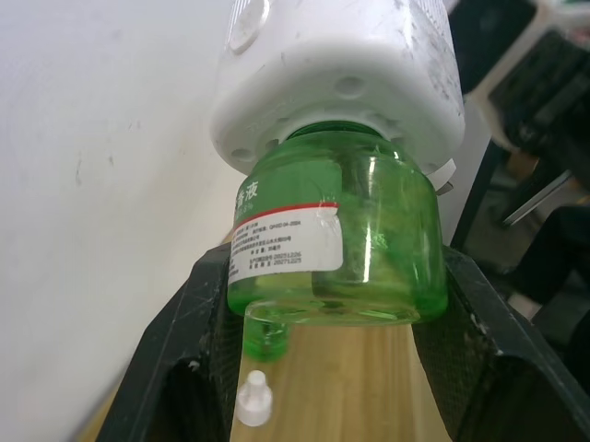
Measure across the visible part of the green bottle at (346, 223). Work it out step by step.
Actual size ≈ 4.0 cm
Edge pixels: (234, 223), (439, 223)
Apparent size = 439 - 234 = 205 px
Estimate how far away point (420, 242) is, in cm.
6.5
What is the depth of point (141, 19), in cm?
24.0
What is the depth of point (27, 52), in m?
0.169
